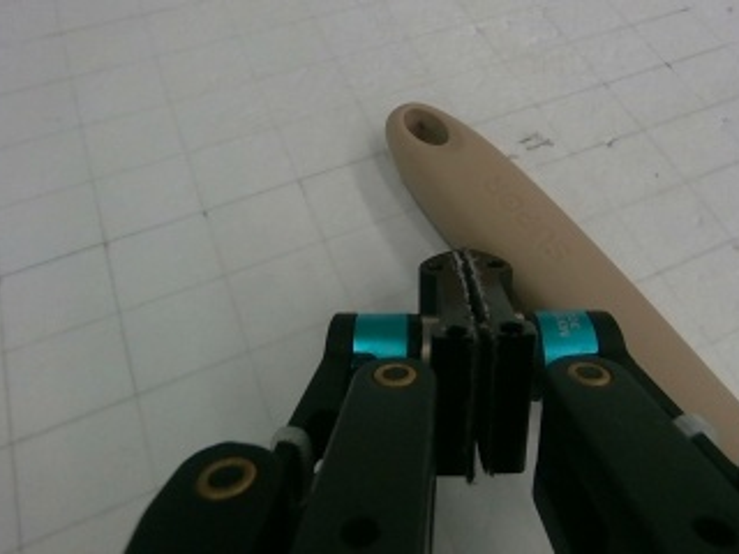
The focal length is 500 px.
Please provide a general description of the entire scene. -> A black gripper with teal accents and brass-coloured rings extends over a pale surface marked with grid lines. Beside its jaws lies a tan handle with a hole near its rounded end, and the rest of the object continues out of view at the right.
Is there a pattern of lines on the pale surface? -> Yes, the pale surface is marked with a grid of thin lines.
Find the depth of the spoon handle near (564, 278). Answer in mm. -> About 91 millimeters
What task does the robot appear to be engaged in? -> Possibly reaching for a handled utensil.
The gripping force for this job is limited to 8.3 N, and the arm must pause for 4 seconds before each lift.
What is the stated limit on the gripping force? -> The gripping force is limited to 8.3 N.
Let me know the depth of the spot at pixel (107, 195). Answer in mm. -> About 130 millimeters
